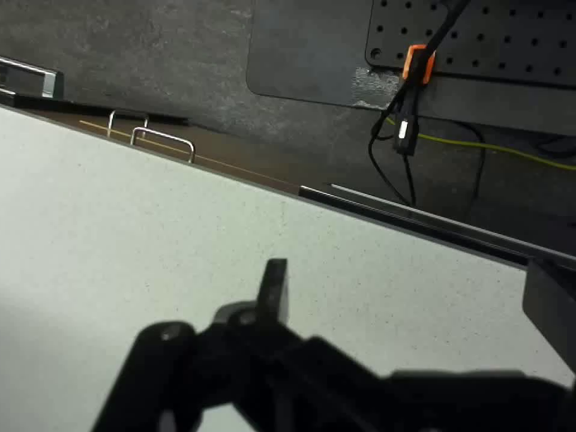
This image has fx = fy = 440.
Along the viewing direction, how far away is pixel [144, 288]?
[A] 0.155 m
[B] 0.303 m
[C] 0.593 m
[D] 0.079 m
[C] 0.593 m
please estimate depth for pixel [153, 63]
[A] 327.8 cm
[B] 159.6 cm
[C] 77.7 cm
[B] 159.6 cm
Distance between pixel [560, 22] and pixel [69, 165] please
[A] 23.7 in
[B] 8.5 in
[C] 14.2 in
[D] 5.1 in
[A] 23.7 in
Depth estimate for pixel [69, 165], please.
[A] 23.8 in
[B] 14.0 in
[A] 23.8 in
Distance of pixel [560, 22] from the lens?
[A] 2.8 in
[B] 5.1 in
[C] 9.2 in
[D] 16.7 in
[D] 16.7 in
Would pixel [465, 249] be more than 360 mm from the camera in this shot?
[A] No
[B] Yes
[B] Yes
